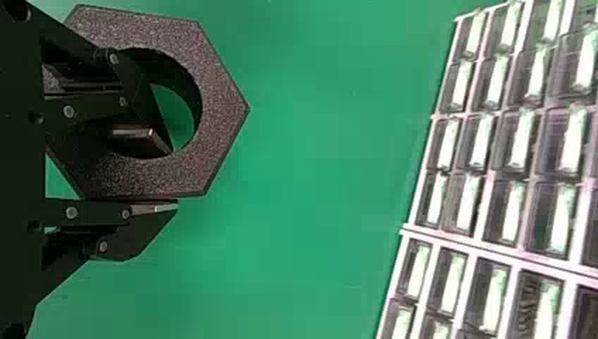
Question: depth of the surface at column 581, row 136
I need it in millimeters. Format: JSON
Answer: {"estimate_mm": 293}

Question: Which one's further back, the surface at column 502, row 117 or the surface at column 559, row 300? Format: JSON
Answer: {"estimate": "surface at column 502, row 117"}

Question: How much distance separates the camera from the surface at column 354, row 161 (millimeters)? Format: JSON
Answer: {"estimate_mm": 364}

